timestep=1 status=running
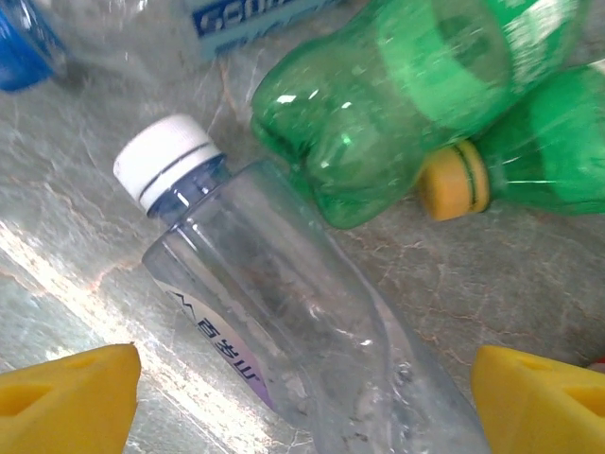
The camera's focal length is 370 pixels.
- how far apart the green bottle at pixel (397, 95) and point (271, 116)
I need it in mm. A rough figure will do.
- I'd say 38mm.
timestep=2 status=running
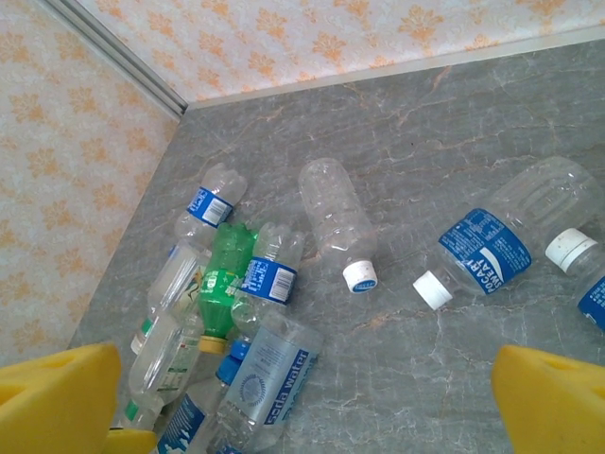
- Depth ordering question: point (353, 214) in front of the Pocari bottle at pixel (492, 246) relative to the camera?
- No.
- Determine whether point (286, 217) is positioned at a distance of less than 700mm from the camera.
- Yes.
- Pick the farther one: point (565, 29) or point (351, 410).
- Probably point (565, 29).
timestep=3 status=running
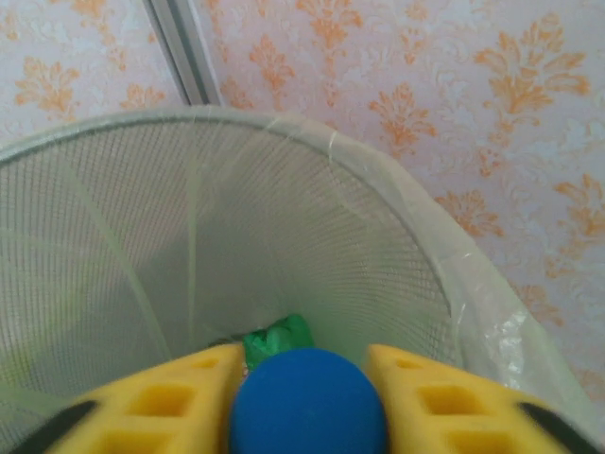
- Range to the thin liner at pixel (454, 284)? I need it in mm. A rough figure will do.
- The thin liner at pixel (454, 284) sits about 107mm away.
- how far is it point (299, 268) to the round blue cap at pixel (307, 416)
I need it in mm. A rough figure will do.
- They're about 186mm apart.
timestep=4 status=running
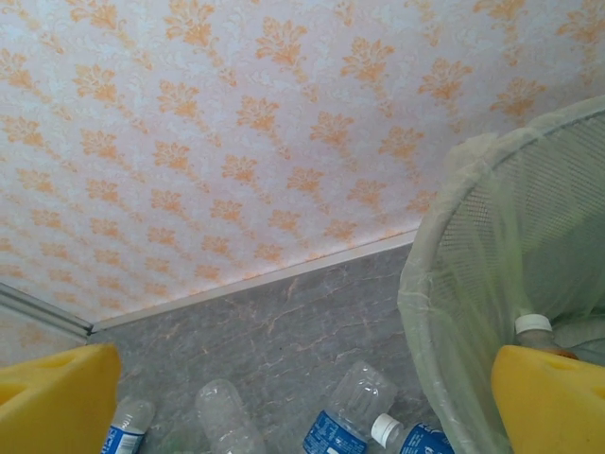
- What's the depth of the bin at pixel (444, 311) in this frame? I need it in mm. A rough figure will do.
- Its depth is about 217mm.
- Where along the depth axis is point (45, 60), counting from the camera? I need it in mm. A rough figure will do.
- 406mm from the camera.
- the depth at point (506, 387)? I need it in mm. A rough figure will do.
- It's about 89mm away.
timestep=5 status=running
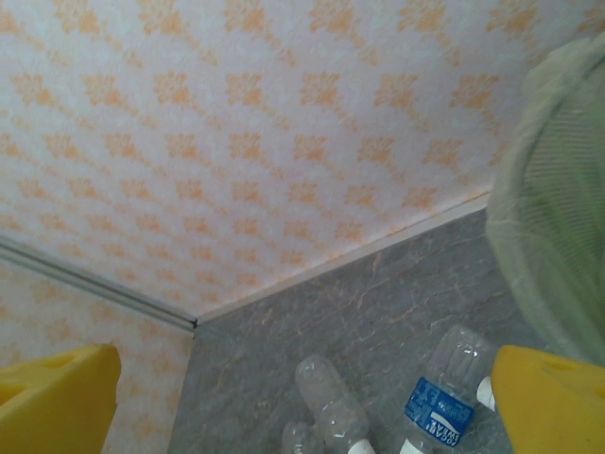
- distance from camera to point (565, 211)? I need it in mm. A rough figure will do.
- 240mm from the camera.
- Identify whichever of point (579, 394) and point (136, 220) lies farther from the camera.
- Farther: point (136, 220)
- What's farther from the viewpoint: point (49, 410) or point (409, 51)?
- Point (409, 51) is further away.
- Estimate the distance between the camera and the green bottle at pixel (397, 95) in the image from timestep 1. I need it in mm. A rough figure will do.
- I'd estimate 108mm.
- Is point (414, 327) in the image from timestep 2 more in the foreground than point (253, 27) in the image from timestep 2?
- Yes.
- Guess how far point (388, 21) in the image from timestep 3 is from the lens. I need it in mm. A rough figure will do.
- It's 229mm away.
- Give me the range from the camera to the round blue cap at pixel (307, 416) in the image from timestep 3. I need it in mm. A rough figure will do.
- I'd say 65mm.
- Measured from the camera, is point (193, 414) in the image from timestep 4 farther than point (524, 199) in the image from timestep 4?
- Yes.
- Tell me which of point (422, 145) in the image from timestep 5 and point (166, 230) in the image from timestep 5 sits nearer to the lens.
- It's point (422, 145) in the image from timestep 5.
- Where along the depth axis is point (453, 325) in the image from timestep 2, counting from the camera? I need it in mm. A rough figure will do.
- 338mm.
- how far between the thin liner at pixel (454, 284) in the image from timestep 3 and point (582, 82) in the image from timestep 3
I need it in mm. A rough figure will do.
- ~141mm
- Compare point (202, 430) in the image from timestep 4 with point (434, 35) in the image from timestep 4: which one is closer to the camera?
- That would be point (434, 35) in the image from timestep 4.
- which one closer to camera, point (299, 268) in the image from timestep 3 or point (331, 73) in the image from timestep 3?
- Point (299, 268) in the image from timestep 3 is closer.
